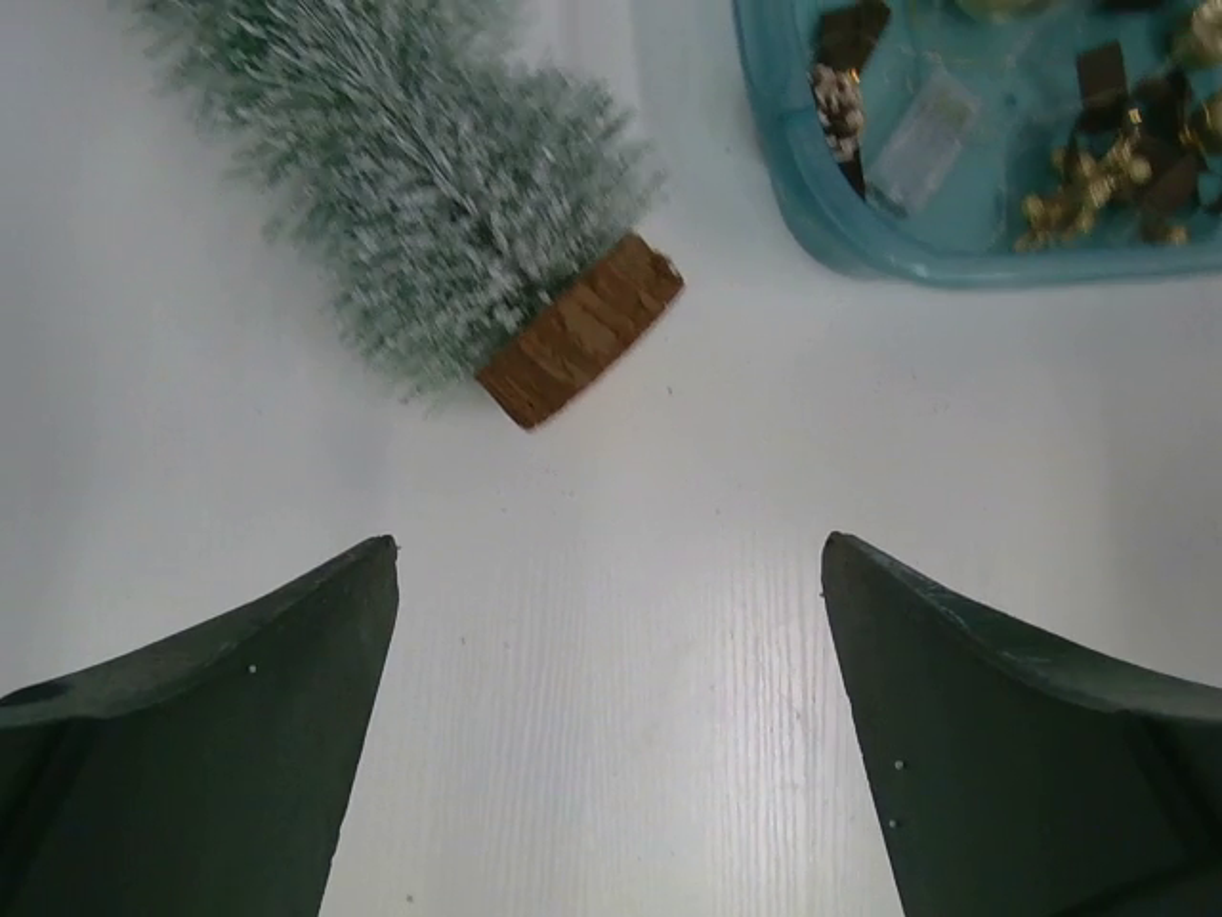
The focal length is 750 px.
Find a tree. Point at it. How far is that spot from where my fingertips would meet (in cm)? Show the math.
Where the fingertips would meet: at (606, 544), depth ~ 14.9 cm
Tree: at (455, 182), depth ~ 29.3 cm
Ahead = object depth - fingertip depth = 29.3 - 14.9 = 14.4 cm
Right of the fingertips ~ -6.1 cm
Down from the fingertips ~ -12.5 cm
Distance = sqrt(ahead**2 + right**2 + down**2) = sqrt(14.4**2 + (-6.1)**2 + (-12.5)**2) = 20.0 cm
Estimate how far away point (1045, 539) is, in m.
0.396
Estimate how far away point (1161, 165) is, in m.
0.405
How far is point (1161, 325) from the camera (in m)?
0.423
